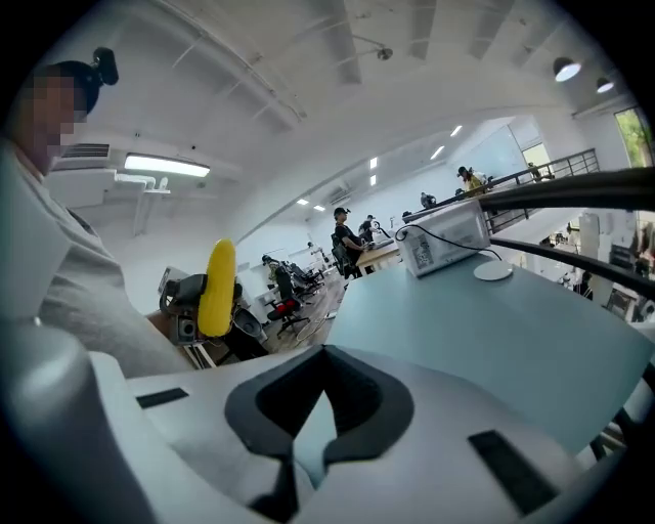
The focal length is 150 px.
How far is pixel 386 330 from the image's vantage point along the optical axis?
0.473 metres

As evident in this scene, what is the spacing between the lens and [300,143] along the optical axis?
2.285 metres

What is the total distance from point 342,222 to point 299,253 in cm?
303.7

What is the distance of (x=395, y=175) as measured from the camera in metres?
4.575

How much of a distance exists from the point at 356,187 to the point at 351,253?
11.474 ft

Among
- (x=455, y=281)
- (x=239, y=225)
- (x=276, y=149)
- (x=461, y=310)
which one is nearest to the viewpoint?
(x=461, y=310)

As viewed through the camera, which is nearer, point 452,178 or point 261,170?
point 261,170

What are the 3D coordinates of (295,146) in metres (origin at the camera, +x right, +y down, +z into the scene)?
(-0.584, -2.084, 2.321)

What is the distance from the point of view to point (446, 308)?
40.9 cm

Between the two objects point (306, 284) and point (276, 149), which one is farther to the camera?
point (306, 284)

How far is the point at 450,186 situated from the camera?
164.89 inches

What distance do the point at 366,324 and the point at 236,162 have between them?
3381 mm

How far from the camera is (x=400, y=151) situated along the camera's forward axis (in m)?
4.032

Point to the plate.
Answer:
(494,271)

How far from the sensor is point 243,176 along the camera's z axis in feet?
8.798

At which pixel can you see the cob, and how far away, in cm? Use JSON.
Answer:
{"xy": [215, 287], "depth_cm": 20.8}

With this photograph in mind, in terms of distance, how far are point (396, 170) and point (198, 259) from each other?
6080 mm

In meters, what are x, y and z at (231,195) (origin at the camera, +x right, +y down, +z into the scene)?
(-2.088, -1.485, 2.873)

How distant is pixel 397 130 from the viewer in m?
1.904
